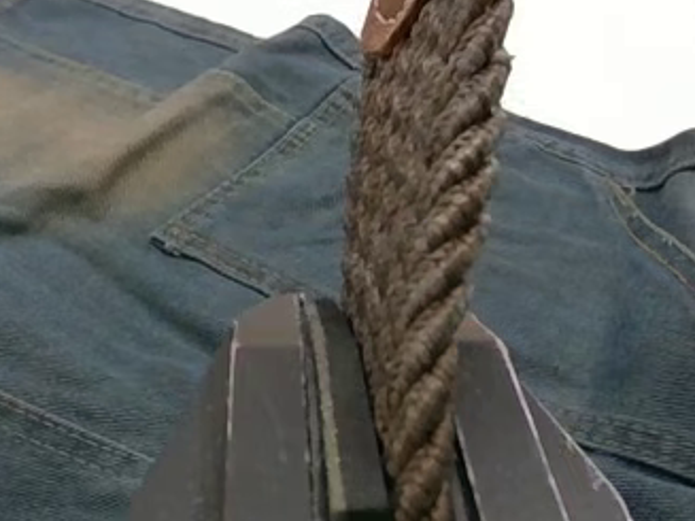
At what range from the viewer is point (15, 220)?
11.83 inches

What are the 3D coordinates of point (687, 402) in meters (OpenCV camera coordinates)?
(0.100, 0.042, 0.253)

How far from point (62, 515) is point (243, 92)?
9.43 inches

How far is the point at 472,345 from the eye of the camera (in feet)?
0.246

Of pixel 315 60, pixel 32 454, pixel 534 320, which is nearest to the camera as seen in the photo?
pixel 32 454

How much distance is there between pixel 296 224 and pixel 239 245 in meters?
0.025

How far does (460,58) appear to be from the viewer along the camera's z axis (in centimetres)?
7.1

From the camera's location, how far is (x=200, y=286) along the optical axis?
0.946ft

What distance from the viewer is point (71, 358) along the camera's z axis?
0.825 feet

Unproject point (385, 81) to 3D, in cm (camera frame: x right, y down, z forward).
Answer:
(0.4, -1.8, 8.7)

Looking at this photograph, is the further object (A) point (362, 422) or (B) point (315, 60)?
(B) point (315, 60)

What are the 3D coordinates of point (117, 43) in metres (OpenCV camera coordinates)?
(-0.121, -0.113, 0.441)

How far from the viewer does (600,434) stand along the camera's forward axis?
244mm

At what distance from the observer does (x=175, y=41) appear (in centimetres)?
44.7

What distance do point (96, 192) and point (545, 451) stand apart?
0.932ft

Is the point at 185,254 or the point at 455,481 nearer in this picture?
the point at 455,481

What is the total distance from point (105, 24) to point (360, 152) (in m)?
0.408

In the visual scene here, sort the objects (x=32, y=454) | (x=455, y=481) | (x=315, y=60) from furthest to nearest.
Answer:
(x=315, y=60)
(x=32, y=454)
(x=455, y=481)

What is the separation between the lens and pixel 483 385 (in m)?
0.070

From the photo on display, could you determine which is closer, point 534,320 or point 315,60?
point 534,320

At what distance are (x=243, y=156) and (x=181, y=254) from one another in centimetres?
7.2

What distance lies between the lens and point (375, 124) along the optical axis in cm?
8.6

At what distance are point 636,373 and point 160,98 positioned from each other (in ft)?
0.815
